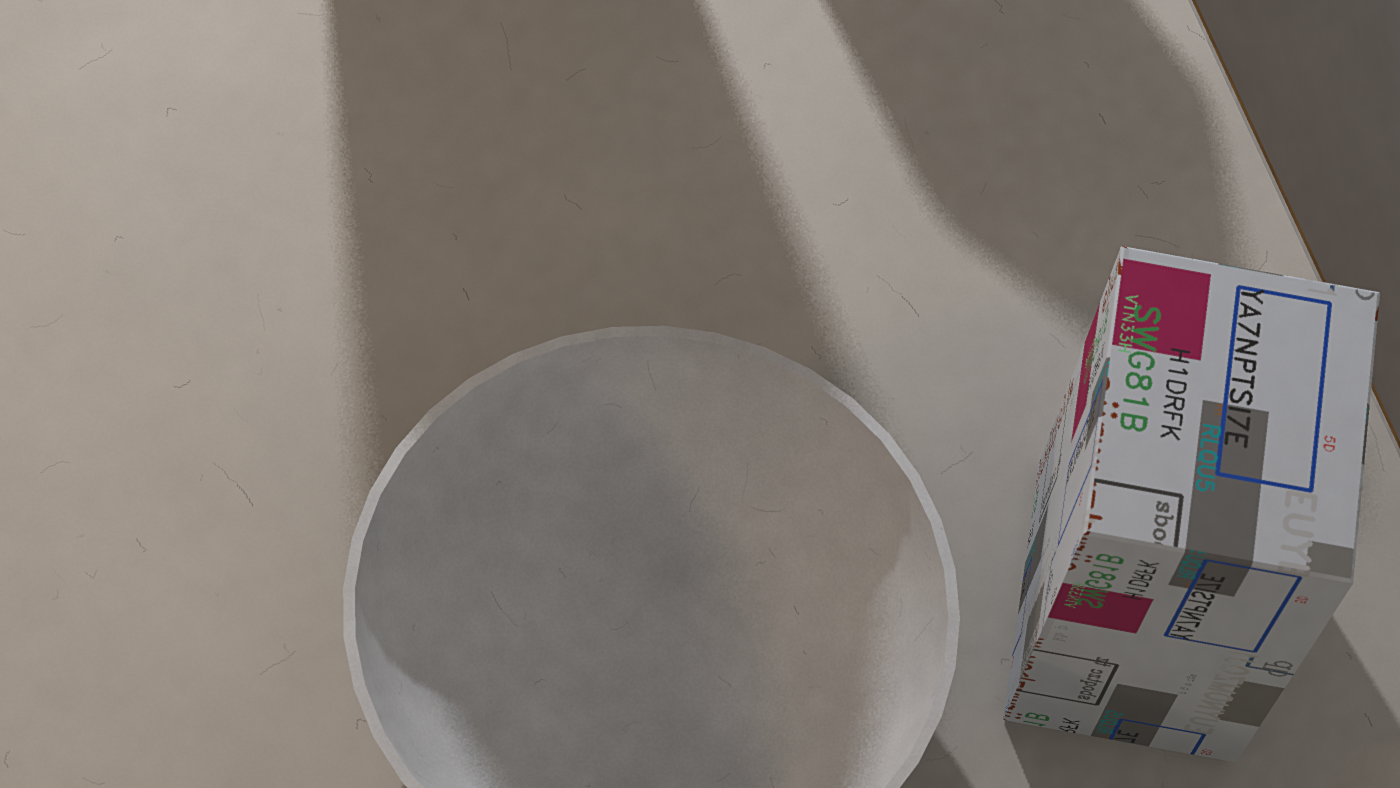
Tell me the distance between the camera and point (x=689, y=629).
A. 88.4 centimetres
B. 346.1 centimetres
C. 219.6 centimetres
D. 139.3 centimetres
A.
For this image, determine the depth of point (x=701, y=550).
A. 159.8 centimetres
B. 89.2 centimetres
B.
Taking 200 centimetres as the threshold, is the box @ (x=1194, y=504) beyond it from the camera?
A. Yes
B. No
B.
depth of point (x=298, y=264)
A. 92.9 centimetres
B. 44.0 centimetres
A.
Distance of the bowl @ (x=650, y=578) from the lens?
A. 89.0 centimetres
B. 47.7 centimetres
A.
Let me know the depth of point (x=206, y=176).
A. 93.9 centimetres
B. 152.1 centimetres
A.
In this picture, how far from the camera is point (x=887, y=607)?
A. 86.2 centimetres
B. 136.0 centimetres
A.
